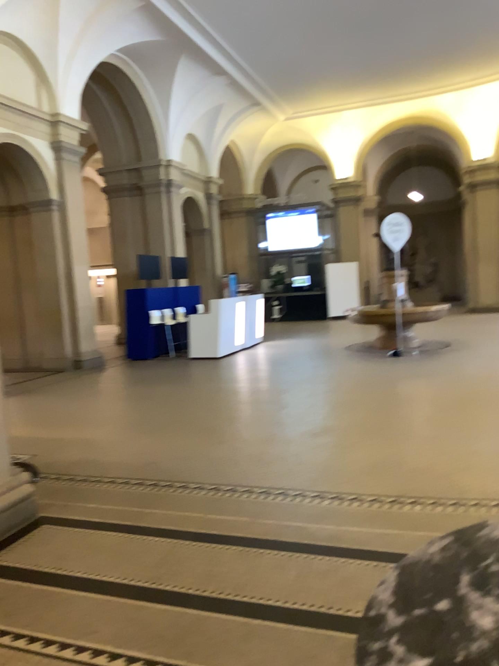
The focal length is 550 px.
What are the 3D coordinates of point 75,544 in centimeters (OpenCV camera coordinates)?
(-100, 125, 316)

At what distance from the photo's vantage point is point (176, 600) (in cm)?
250

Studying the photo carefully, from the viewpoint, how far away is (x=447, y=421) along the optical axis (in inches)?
195

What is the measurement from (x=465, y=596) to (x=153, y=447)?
4473mm

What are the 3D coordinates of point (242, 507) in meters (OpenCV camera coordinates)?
(-0.04, 1.17, 3.53)

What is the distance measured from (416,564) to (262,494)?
10.6ft

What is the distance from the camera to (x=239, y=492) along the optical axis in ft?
12.5

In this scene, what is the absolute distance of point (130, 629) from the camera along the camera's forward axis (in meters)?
2.33

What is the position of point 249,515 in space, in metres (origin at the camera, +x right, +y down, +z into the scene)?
(0.01, 1.18, 3.41)

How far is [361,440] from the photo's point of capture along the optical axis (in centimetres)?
472

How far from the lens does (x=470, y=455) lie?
4.11 m

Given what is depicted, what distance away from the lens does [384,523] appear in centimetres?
314

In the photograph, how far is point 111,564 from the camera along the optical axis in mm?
2879

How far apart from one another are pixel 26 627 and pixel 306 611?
47.9 inches

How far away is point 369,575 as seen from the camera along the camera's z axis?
8.60 ft
